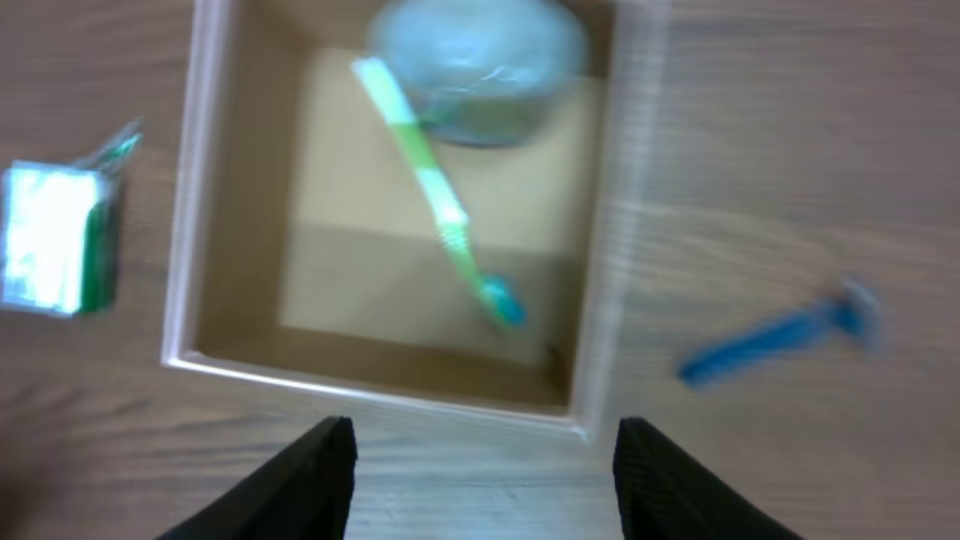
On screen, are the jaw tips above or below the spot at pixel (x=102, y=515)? above
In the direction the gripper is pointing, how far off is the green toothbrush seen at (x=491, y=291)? approx. 7.9 in
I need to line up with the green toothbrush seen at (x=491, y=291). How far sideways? 0.3 in to the right
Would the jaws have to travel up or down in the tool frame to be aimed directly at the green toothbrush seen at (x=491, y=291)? down
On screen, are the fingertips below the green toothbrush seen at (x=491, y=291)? yes
